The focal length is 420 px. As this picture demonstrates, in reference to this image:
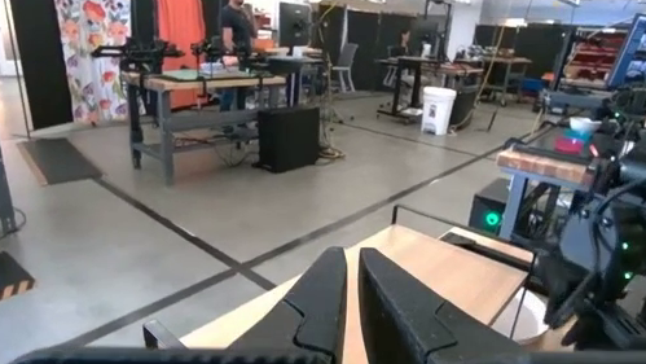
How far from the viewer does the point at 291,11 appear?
4.499 m

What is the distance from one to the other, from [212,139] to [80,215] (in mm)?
1609

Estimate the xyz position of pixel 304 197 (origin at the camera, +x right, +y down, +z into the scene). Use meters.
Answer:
(-0.152, 0.131, 3.483)

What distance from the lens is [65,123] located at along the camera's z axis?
492.2 cm

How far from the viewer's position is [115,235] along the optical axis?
265.7cm

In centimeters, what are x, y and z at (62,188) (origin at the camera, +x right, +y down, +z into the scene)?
(-207.4, 5.2, 328.8)

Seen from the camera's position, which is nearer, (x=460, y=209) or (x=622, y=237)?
(x=622, y=237)

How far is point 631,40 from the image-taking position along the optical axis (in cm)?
257.7

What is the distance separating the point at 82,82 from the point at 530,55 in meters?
5.782

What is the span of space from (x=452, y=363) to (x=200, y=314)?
2.110m

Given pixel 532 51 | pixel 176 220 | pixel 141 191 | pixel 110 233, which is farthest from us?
pixel 532 51

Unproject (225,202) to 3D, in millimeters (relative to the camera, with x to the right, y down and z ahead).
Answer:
(-764, 165, 3286)

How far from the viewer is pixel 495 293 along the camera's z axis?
47.9 cm

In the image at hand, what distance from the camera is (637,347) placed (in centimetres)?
47.2

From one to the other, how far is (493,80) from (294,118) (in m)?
3.559

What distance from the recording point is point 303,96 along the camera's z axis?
491.3 centimetres

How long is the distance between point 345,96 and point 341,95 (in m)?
0.071

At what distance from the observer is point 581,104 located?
8.733ft

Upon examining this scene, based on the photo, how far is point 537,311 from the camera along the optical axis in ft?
2.264

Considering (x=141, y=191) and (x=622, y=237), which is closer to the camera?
(x=622, y=237)

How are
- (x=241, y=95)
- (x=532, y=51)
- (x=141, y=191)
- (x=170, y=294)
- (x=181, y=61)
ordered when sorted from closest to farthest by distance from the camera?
(x=170, y=294)
(x=141, y=191)
(x=241, y=95)
(x=181, y=61)
(x=532, y=51)

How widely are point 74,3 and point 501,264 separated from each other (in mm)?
5427

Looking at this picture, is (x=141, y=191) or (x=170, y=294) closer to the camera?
(x=170, y=294)
